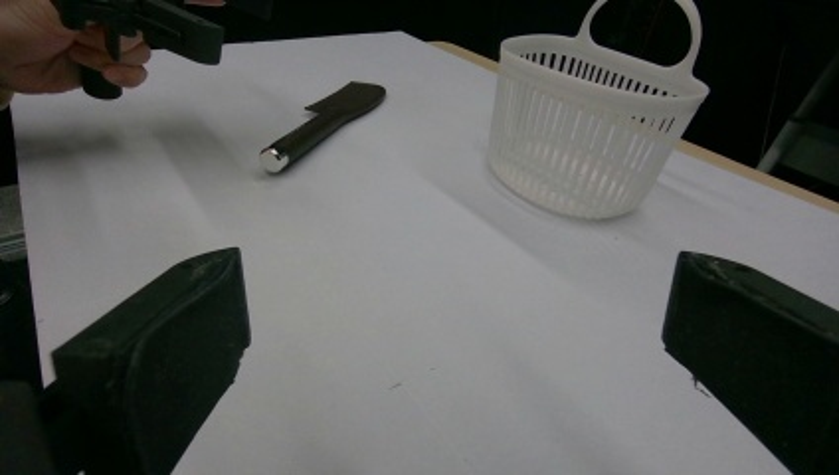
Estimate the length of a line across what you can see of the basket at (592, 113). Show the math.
Physical size: about 12.4 cm
Opposite edges: (495, 109), (695, 109)
Apparent size = 695 - 495 = 200 px
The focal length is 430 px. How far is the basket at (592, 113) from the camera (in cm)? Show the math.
Distance = focal length * physical size / apparent size = 430 * 12.4 / 200 = 26.7 cm
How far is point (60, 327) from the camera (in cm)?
19.9
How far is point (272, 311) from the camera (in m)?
0.218
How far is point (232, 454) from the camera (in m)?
0.161
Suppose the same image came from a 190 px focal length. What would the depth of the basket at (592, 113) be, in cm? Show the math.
Distance = focal length * physical size / apparent size = 190 * 12.4 / 200 = 11.8 cm
